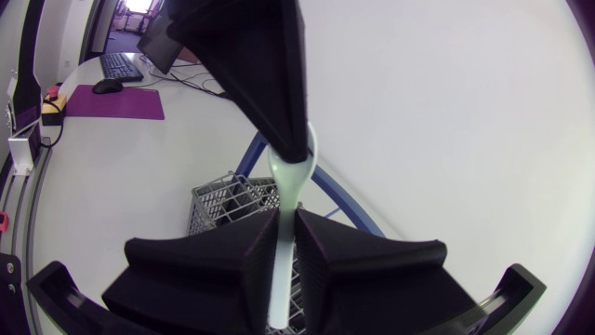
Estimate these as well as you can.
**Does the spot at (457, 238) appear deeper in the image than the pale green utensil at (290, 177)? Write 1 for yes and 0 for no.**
1

